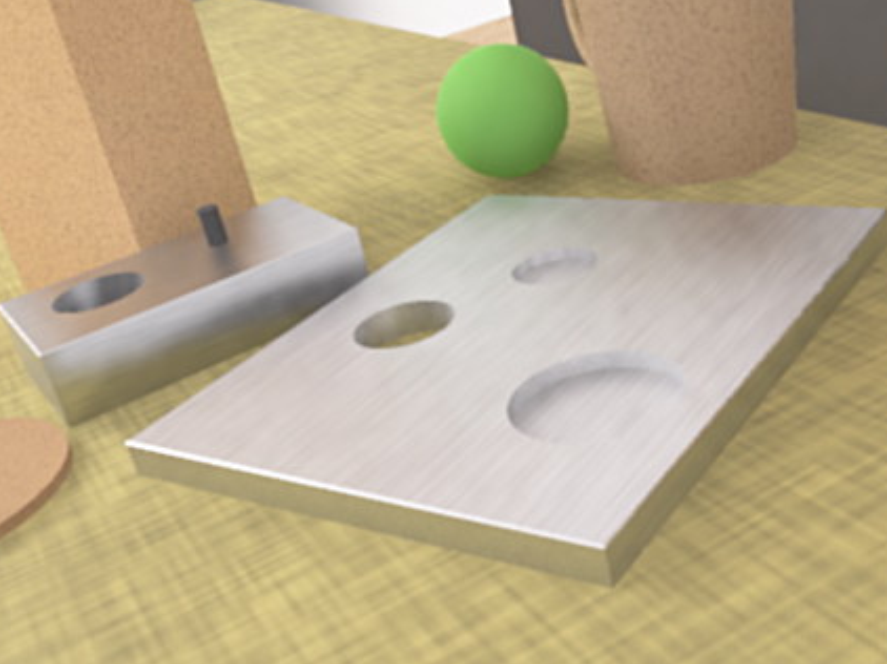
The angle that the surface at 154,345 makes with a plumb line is 0°.
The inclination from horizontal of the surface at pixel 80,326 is 1°.
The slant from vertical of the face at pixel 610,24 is 4°.
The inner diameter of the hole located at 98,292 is 3.2 centimeters.
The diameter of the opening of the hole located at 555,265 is 2.9 centimeters.
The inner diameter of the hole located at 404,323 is 3.3 centimeters.
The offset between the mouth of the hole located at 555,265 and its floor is 0.4 centimeters.
